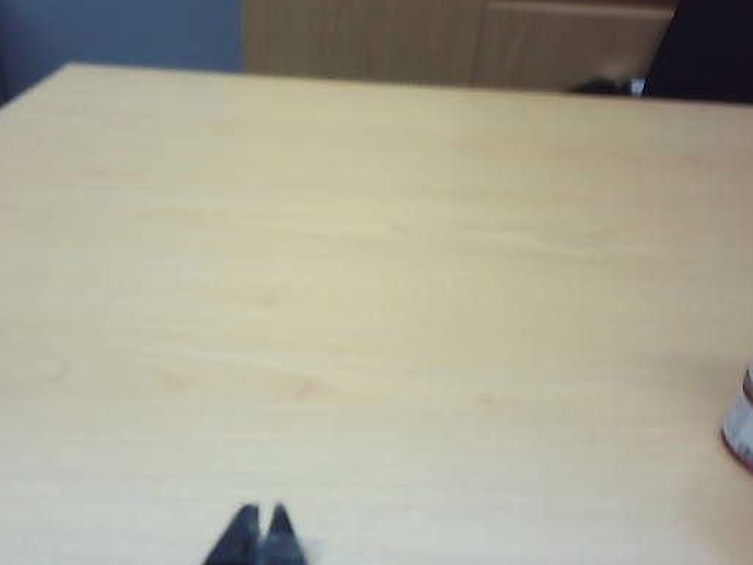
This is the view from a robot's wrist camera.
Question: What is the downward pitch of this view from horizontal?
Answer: 31°

